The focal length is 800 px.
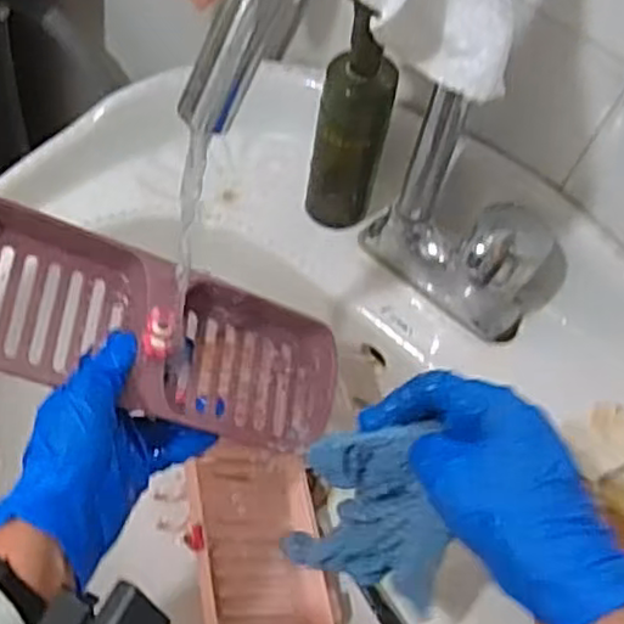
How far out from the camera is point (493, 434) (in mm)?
367

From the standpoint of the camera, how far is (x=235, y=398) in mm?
495

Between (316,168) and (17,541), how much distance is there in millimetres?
340

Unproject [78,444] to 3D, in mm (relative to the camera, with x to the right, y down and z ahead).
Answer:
(-114, 65, 375)

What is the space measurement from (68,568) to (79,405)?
0.262 ft

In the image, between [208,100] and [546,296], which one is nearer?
[208,100]

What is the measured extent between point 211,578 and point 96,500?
8.13 inches

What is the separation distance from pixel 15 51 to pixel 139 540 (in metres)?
0.53

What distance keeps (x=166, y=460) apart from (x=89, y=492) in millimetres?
85

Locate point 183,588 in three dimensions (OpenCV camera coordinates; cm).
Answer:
(-9.7, 20.5, 57.9)

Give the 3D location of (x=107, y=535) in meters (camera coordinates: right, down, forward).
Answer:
(-0.101, 0.110, 0.379)

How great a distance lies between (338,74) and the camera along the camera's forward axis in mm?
508

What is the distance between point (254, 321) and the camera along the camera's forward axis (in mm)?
516

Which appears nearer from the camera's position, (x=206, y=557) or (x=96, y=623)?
(x=96, y=623)

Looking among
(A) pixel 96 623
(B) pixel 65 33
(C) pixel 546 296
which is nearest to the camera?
(A) pixel 96 623

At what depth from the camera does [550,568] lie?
33.5cm

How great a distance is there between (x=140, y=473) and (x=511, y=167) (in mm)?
322

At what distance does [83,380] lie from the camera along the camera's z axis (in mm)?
401

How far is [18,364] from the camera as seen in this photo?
417 millimetres

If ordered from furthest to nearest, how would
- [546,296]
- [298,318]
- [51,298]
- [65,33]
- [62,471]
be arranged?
[65,33]
[546,296]
[298,318]
[51,298]
[62,471]

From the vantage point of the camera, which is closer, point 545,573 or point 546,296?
point 545,573

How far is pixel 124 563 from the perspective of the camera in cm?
57.5

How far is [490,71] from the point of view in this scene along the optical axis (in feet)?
1.17
